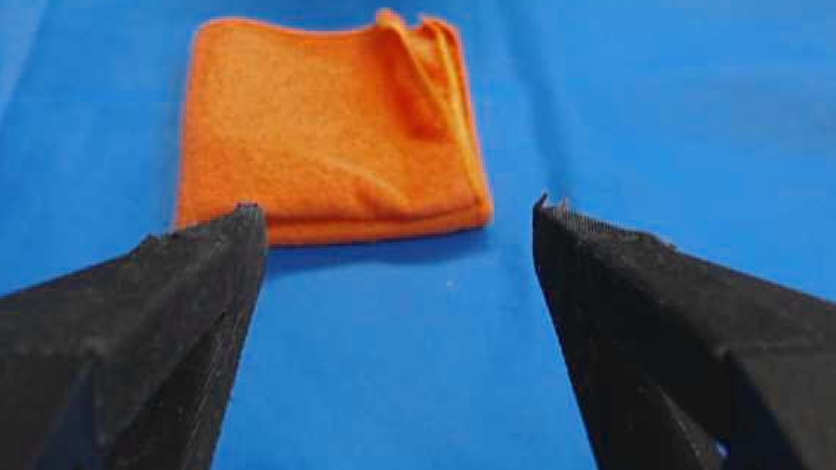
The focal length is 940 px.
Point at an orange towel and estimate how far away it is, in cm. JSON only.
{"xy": [341, 130], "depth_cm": 46.9}
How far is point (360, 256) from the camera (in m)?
0.424
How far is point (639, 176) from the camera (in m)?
0.457
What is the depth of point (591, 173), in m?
0.458
